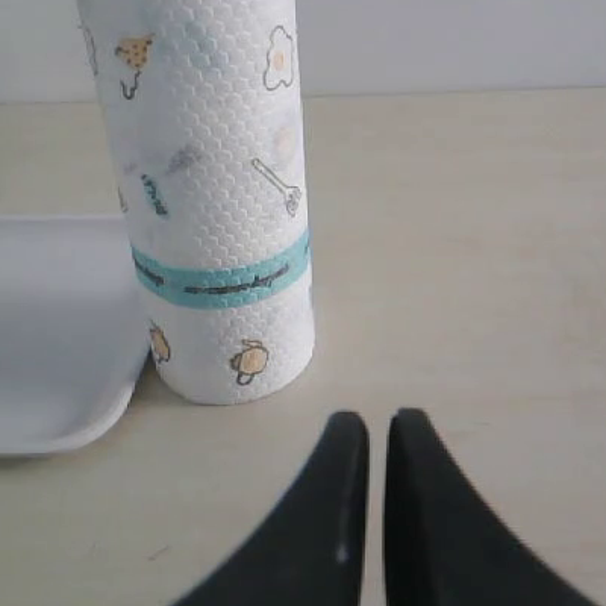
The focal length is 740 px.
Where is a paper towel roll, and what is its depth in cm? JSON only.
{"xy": [185, 11], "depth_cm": 26.3}
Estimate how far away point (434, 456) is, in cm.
10.1
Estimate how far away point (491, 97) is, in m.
0.680
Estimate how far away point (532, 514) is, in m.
0.315
